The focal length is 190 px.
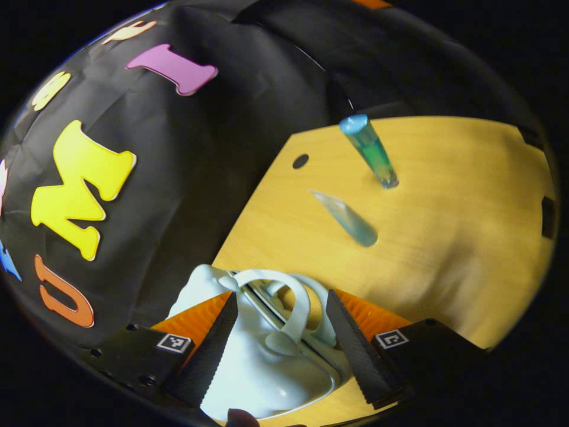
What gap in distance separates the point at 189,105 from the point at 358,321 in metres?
0.565

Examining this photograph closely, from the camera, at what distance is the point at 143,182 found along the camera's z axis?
35.0 cm

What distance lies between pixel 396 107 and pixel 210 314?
3.109 ft

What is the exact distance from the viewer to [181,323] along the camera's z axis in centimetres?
7.8

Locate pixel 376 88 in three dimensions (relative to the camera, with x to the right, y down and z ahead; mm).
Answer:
(384, -590, 542)

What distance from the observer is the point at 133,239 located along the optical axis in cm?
34.8

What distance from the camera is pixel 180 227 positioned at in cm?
42.8

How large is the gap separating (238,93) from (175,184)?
34.6 centimetres

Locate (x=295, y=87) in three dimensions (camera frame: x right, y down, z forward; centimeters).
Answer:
(3.9, -49.9, 51.5)

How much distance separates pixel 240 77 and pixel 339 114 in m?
0.412

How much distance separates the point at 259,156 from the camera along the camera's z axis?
52.4 centimetres

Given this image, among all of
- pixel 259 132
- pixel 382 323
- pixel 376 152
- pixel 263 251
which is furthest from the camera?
pixel 259 132

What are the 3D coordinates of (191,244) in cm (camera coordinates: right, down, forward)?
(-24.8, 9.4, 45.0)

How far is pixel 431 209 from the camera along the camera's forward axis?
7.65 inches

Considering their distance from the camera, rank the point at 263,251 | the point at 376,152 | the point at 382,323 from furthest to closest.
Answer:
the point at 263,251 → the point at 376,152 → the point at 382,323

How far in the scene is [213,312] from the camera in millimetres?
98

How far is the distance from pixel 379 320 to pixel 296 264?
0.207 meters

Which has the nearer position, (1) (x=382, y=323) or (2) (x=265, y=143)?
(1) (x=382, y=323)

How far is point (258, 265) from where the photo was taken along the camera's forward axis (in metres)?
0.340

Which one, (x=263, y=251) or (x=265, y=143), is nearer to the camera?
(x=263, y=251)

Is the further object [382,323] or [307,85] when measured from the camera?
[307,85]

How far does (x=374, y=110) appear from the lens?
61.4 centimetres

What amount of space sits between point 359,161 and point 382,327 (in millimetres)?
322
